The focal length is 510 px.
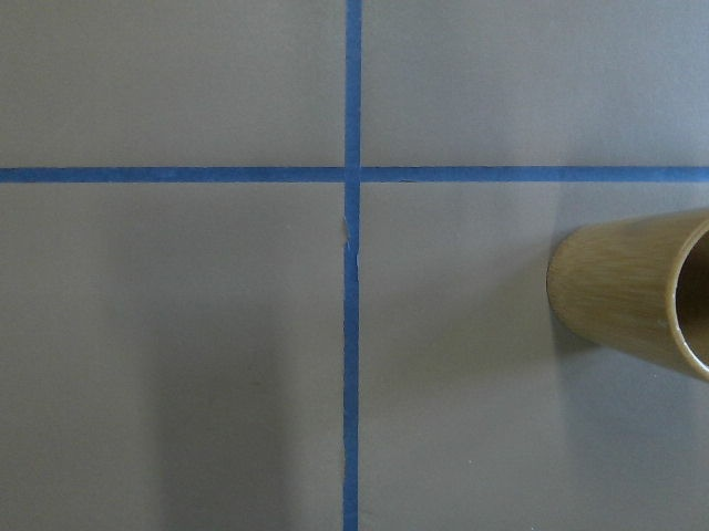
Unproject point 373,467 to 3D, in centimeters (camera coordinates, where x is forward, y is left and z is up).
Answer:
(34.4, -1.2, -13.7)

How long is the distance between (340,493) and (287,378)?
0.09 meters

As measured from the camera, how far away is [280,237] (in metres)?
0.34

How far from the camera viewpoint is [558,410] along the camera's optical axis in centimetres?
34.5

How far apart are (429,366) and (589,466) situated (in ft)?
0.42

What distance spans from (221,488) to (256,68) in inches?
11.04

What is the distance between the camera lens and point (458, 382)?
343 millimetres

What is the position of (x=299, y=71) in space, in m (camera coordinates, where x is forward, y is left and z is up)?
(0.335, 0.037, 0.126)

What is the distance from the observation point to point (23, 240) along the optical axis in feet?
1.10

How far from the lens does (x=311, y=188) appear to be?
0.34m

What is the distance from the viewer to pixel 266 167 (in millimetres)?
337

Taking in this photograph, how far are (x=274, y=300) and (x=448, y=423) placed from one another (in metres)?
0.14

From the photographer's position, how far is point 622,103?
338 millimetres

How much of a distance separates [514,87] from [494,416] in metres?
0.22

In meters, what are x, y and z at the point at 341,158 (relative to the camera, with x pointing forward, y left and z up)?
(0.337, 0.009, 0.069)

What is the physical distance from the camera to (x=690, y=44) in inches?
13.27

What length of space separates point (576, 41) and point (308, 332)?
261 millimetres

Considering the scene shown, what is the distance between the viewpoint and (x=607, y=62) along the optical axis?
337 millimetres
